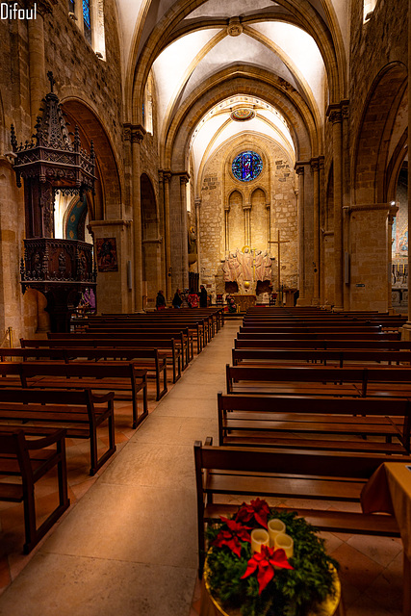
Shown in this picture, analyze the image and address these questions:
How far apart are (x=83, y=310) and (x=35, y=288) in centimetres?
1122

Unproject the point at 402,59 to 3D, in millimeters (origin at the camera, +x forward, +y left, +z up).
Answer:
(7180, -3911, 4932)

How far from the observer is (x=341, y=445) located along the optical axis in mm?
2393

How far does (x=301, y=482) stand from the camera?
189 cm

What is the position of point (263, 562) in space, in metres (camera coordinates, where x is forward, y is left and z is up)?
(1.07, -0.17, -0.75)

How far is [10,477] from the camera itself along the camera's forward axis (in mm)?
2908

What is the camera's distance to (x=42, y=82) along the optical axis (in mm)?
7234

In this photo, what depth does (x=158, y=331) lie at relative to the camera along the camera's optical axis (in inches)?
251

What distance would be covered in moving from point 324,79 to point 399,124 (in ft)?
25.4

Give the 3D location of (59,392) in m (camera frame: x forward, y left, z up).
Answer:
(2.78, 1.12, -0.65)

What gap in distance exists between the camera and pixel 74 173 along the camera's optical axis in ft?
22.0

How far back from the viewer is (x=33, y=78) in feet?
23.1

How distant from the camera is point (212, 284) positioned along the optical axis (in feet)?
90.6

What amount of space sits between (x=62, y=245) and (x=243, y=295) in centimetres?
1608

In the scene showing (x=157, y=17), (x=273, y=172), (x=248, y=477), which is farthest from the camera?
(x=273, y=172)

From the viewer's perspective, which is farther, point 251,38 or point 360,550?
point 251,38

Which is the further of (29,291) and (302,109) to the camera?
(302,109)

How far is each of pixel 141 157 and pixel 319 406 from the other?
15.2 meters

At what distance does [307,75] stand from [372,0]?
7991mm

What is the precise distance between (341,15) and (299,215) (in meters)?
8.58

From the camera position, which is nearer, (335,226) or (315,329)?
(315,329)

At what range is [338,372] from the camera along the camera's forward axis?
3121 millimetres

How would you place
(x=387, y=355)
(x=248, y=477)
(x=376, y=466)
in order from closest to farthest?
(x=376, y=466) < (x=248, y=477) < (x=387, y=355)
